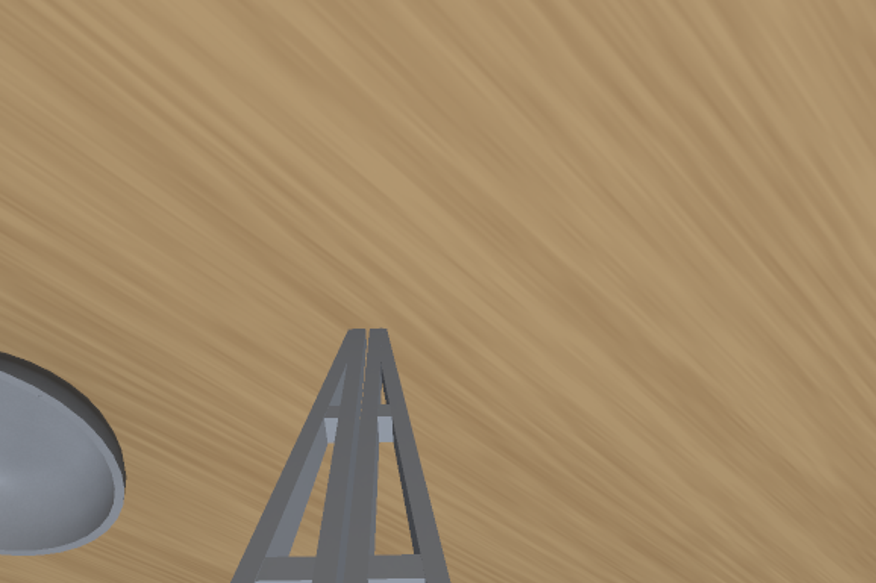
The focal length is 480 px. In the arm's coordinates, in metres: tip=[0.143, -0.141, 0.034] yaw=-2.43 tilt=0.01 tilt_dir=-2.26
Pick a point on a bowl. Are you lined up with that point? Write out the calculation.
Bowl: at (9, 455)
Where the gripper would land: (372, 283)
Gap right in the image ≈ -0.134 m
Gap up in the image ≈ -0.065 m
Image right, in the arm's axes = (cos(yaw), sin(yaw)) = (cos(-2.43), sin(-2.43)) = (-0.757, -0.653)
Image up, in the arm's axes = (-sin(yaw), cos(yaw)) = (0.653, -0.757)
Move = gap right × image right + gap up × image up = -0.134 × (-0.757, -0.653) + (-0.065) × (0.653, -0.757) = (0.059, 0.137) m
New position = tip + move = (0.143, -0.141) + (0.059, 0.137) = (0.202, -0.004) m
Distance to move = √(0.059² + 0.137²) = 0.149 m
Lined up (within 0.02 m)? 0.149 ≥ 0.02, so no
